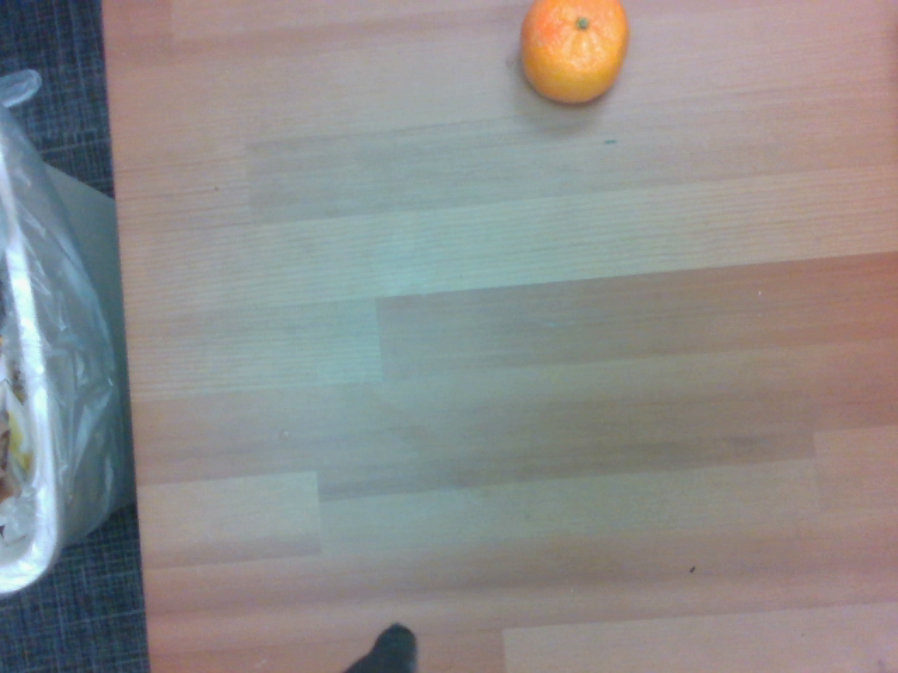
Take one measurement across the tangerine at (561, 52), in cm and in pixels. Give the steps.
Real span ≈ 4.8 cm
Edges: (522, 52), (626, 52)
Apparent span = 626 - 522 = 104 px
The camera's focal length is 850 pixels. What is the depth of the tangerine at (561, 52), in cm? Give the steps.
Depth = focal length × real span / apparent span = 850 × 4.8 / 104 = 39.2 cm
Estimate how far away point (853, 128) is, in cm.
41.5
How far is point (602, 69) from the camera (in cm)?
39.5
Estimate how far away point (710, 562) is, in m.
0.41
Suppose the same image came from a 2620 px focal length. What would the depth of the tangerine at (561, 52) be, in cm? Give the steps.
Depth = focal length × real span / apparent span = 2620 × 4.8 / 104 = 120.9 cm
